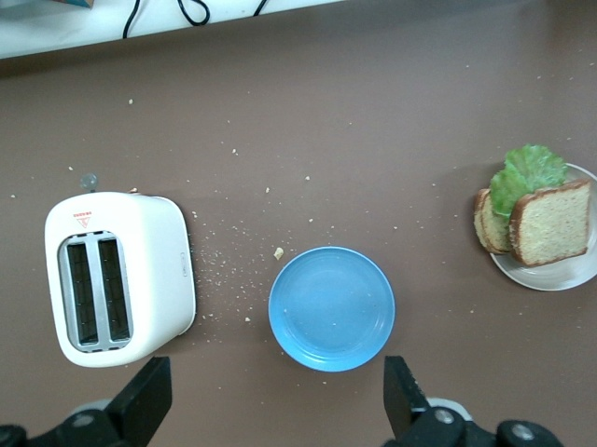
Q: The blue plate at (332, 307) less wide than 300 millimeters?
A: yes
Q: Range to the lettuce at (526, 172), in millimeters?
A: about 517 millimeters
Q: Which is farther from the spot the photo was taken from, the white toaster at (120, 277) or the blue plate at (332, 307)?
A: the blue plate
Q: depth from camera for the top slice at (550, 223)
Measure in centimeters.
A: about 50.7 centimeters
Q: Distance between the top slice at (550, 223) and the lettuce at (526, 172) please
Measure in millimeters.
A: about 80 millimeters
